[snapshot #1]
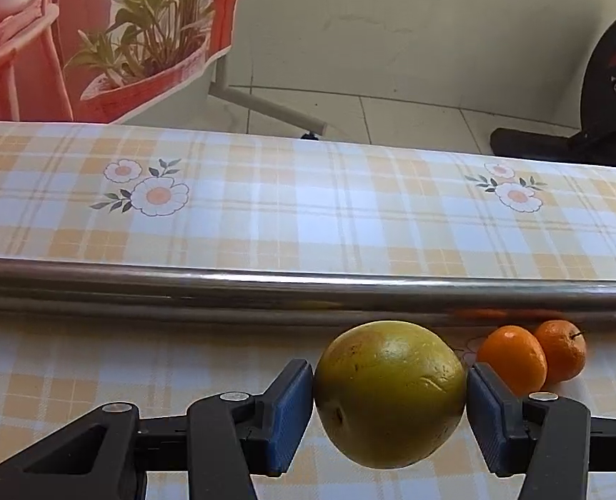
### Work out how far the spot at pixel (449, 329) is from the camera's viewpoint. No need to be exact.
293 mm.

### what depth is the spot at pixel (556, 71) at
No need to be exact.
1397 mm.

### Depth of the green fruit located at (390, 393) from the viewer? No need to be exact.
128 mm.

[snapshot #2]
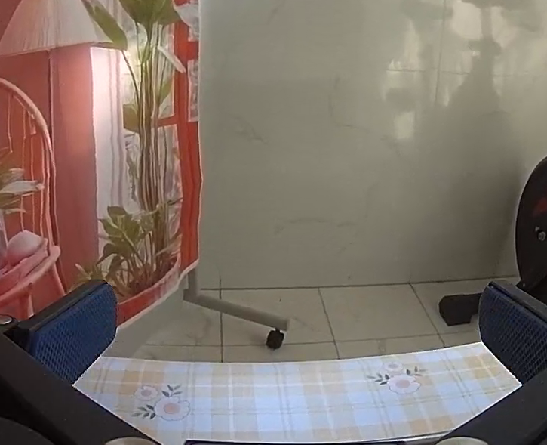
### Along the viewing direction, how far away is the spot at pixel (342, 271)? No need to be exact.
1745 mm.

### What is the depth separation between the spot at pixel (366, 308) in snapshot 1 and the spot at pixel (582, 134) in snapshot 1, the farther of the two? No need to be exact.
986 mm.

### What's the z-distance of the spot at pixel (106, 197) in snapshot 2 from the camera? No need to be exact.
1092 mm.

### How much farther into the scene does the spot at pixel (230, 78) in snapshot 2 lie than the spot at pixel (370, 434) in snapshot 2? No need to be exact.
888 mm.

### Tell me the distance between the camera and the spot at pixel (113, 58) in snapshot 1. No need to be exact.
820 mm.

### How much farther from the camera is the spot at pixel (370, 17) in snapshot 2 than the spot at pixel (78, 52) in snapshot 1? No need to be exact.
697 mm.

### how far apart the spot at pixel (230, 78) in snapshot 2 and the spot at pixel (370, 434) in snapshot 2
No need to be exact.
1097 mm.

